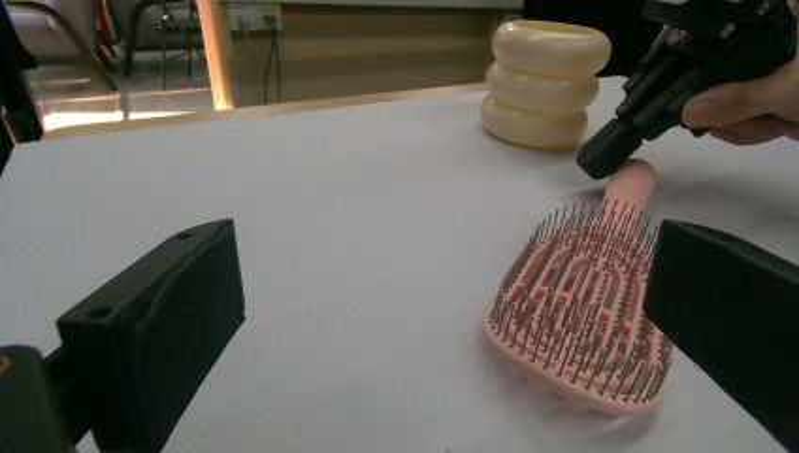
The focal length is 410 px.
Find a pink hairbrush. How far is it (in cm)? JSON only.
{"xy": [568, 325], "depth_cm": 17.9}
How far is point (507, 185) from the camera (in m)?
0.32
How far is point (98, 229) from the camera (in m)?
0.25
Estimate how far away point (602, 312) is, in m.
0.19
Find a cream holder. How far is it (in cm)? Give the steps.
Position in the image: (551, 53)
Opposite edges: (486, 74), (596, 93)
Span in pixels = sqrt((596 - 486)**2 + (93 - 74)**2) = 112 px
Physical span ~ 9.9 cm
Distance = focal length * physical span / span in pixels = 410 * 9.9 / 112 = 36.2 cm
